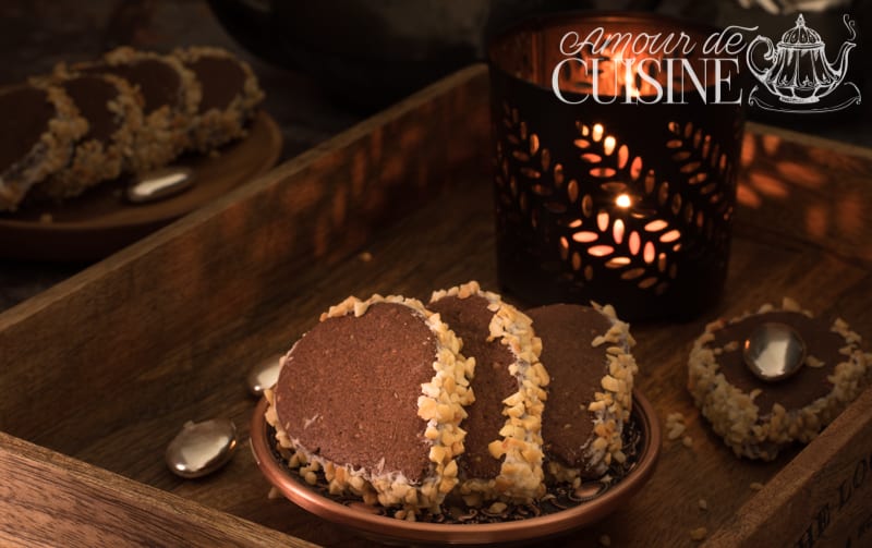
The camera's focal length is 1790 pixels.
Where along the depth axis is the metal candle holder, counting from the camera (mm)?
About 554 millimeters.

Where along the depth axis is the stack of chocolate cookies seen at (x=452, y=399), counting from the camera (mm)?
About 459 millimeters.

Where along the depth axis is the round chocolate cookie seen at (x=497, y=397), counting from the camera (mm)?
About 470 millimeters.

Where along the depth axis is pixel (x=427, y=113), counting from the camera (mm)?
About 655 millimeters.

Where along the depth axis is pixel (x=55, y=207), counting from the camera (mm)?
About 646 millimeters.

